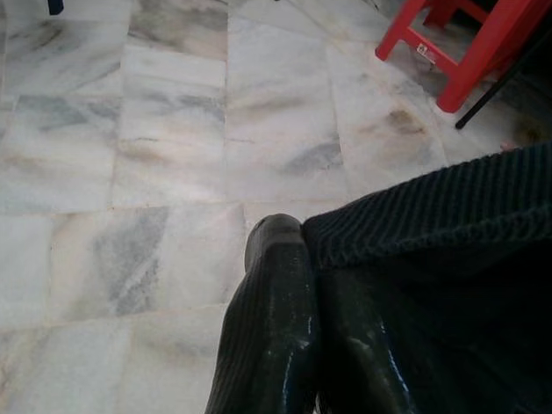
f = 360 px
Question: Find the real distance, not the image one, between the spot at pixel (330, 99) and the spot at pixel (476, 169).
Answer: About 107.0 centimeters

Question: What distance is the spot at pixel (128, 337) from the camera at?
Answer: About 71.3 centimeters

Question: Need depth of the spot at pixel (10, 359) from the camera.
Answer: About 66.8 centimeters

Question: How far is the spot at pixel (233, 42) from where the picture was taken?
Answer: About 113.0 centimeters

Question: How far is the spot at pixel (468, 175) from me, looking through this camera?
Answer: About 6.4 centimeters

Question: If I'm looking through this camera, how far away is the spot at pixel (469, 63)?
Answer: About 100.3 centimeters

